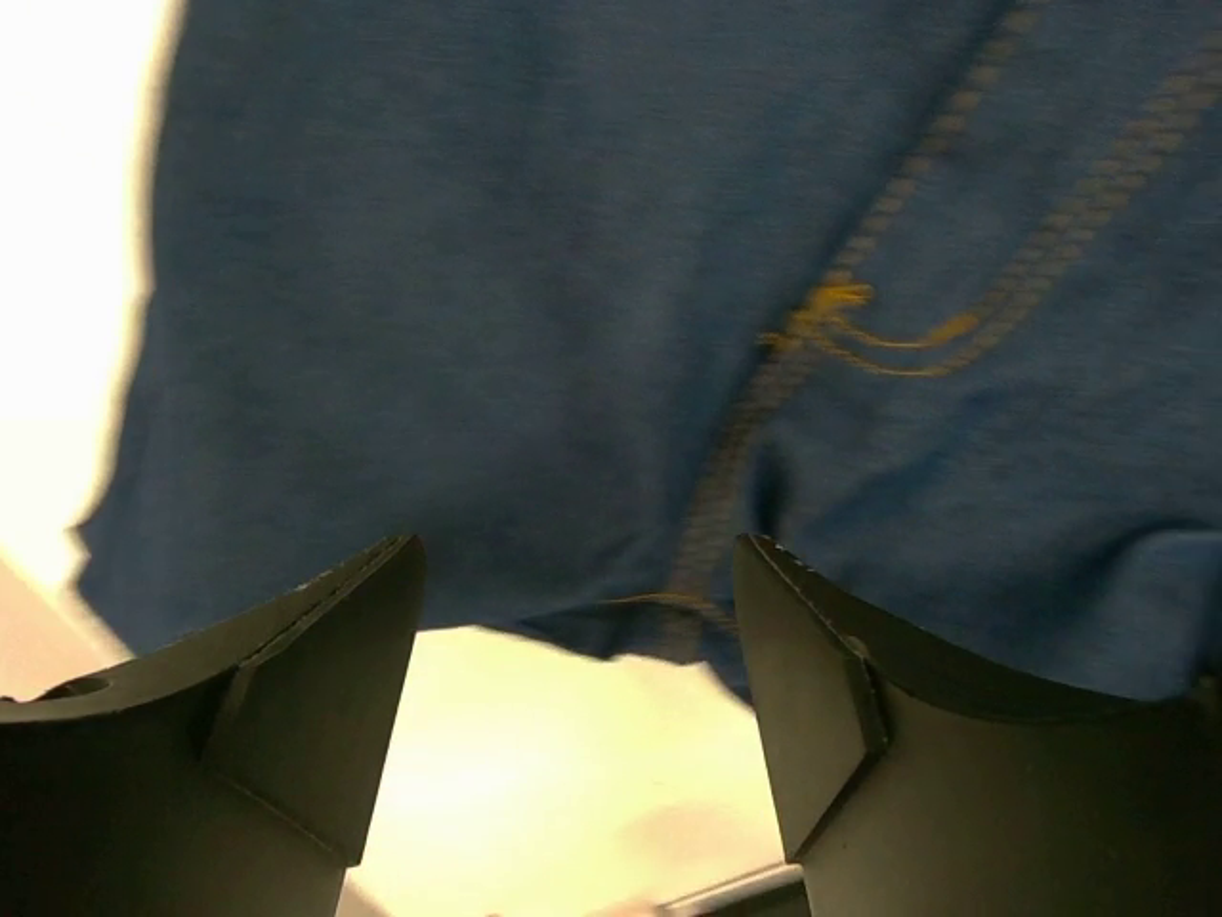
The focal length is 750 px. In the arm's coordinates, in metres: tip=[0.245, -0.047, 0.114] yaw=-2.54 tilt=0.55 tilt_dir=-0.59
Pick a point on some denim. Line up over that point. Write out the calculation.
Denim: pixel (569, 291)
Going straight down, the gripper lands at: (637, 434)
Gap right in the image ~ -0.021 m
Gap up in the image ~ 0.041 m
Image right, in the arm's axes = (cos(yaw), sin(yaw)) = (cos(-2.54), sin(-2.54)) = (-0.824, -0.566)
Image up, in the arm's axes = (-sin(yaw), cos(yaw)) = (0.566, -0.824)
Move = gap right * image right + gap up * image up = -0.021 * (-0.824, -0.566) + 0.041 * (0.566, -0.824) = (0.041, -0.022) m
Goal = tip + move = (0.245, -0.047) + (0.041, -0.022) = (0.286, -0.069) m
Length of the move = sqrt(0.041**2 + (-0.022)**2) = 0.047 m
Lined up before the move (within 0.02 m)? 0.047 >= 0.02, so no
